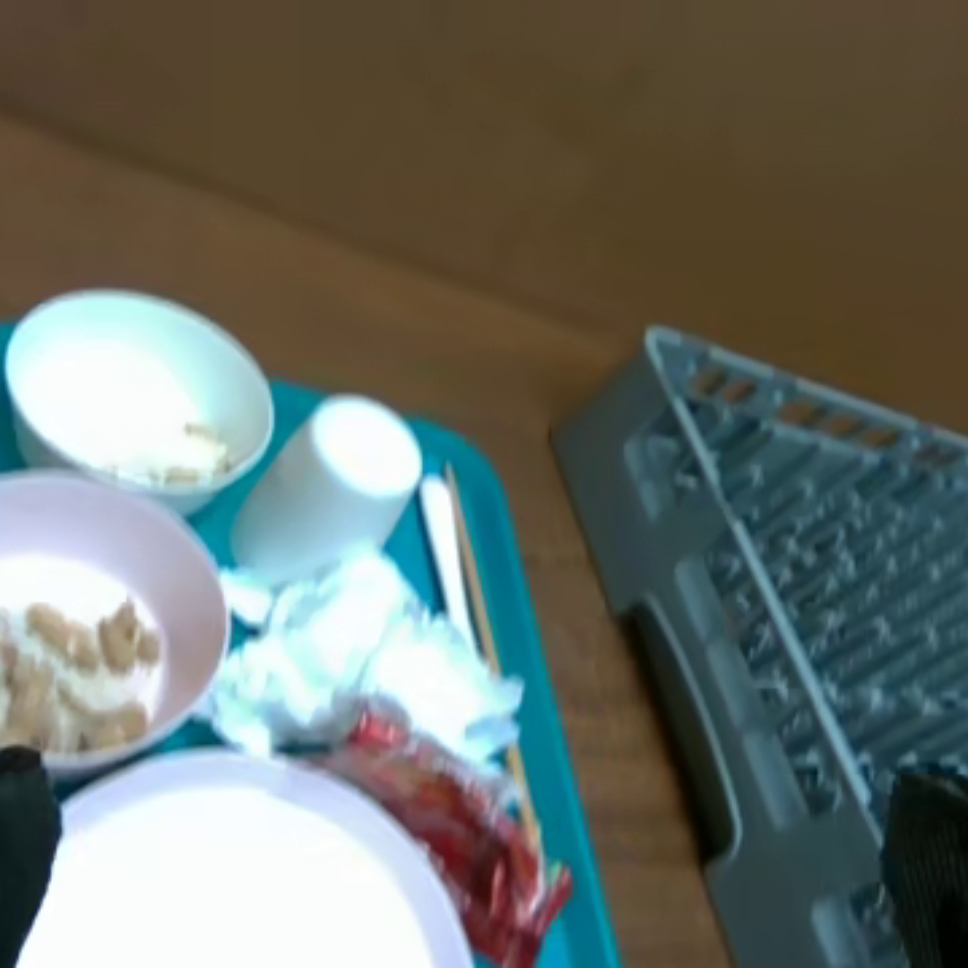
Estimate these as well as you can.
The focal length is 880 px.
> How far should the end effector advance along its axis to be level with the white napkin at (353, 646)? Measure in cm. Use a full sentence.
Counting only the direction the gripper points, the white napkin at (353, 646) is ahead of the jaw tips by 24.6 cm.
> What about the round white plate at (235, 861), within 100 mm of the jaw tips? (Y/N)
N
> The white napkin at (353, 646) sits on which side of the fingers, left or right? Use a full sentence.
Compared with the jaws, the white napkin at (353, 646) is off to the left.
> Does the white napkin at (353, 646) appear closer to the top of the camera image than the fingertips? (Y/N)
Y.
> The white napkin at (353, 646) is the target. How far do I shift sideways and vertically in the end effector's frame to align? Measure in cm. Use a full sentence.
Aligning the claw with the white napkin at (353, 646) in the tool frame takes 5.3 cm to the left and 16.2 cm down.
